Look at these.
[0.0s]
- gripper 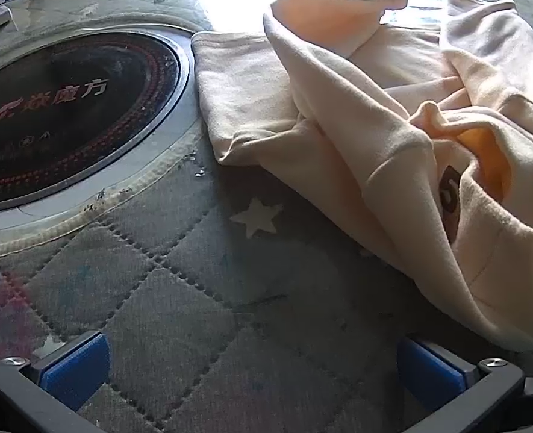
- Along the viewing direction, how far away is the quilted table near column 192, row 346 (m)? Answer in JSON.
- {"estimate_m": 0.166}
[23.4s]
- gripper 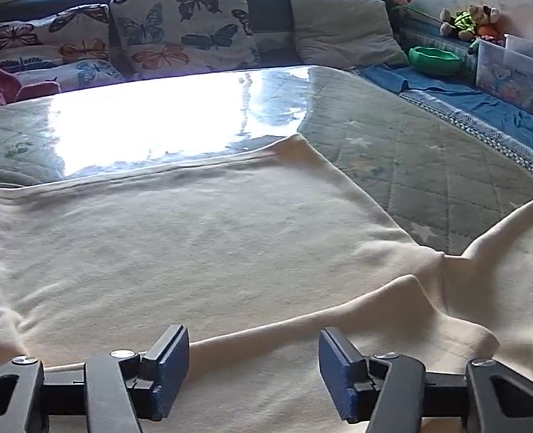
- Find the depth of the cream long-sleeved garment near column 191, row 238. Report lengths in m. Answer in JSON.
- {"estimate_m": 0.293}
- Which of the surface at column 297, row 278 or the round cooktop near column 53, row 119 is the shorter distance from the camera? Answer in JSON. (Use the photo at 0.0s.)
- {"estimate": "surface at column 297, row 278"}
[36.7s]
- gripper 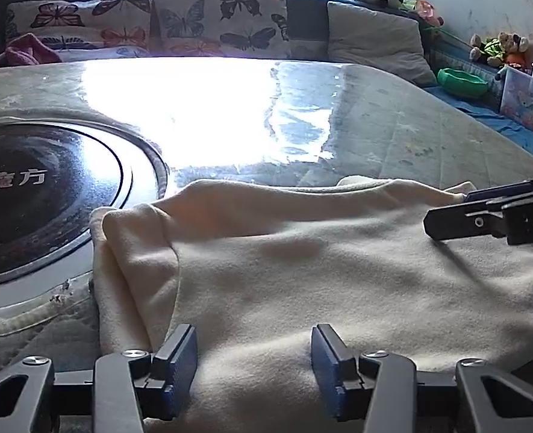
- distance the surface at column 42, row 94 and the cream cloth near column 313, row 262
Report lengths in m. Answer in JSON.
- {"estimate_m": 0.381}
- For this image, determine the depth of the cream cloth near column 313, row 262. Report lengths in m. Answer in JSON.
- {"estimate_m": 0.216}
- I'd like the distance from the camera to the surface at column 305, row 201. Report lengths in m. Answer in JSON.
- {"estimate_m": 0.253}
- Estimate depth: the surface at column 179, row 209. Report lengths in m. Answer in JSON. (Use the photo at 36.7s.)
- {"estimate_m": 0.229}
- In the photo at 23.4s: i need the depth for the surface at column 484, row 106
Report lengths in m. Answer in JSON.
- {"estimate_m": 1.710}
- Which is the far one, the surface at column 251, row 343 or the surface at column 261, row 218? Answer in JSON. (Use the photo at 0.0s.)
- {"estimate": "surface at column 261, row 218"}
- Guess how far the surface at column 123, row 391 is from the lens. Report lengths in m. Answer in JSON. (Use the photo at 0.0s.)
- {"estimate_m": 0.154}
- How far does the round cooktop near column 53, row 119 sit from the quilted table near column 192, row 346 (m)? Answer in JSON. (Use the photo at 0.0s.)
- {"estimate_m": 0.209}
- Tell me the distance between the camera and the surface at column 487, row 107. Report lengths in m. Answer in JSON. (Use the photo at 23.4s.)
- {"estimate_m": 1.695}
